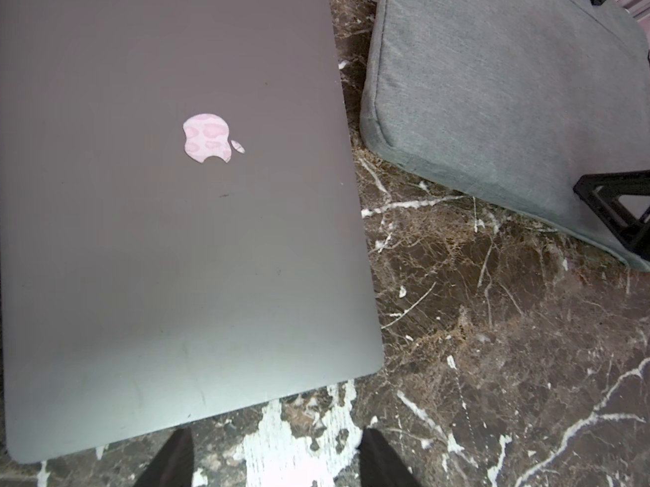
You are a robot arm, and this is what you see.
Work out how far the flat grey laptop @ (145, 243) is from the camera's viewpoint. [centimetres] 17.0 centimetres
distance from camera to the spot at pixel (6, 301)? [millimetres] 135 millimetres
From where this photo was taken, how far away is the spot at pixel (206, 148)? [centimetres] 19.7 centimetres
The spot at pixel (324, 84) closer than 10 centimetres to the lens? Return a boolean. false
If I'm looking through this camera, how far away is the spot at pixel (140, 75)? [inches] 7.3 inches
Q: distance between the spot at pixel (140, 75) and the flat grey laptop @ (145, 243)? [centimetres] 9.5 centimetres
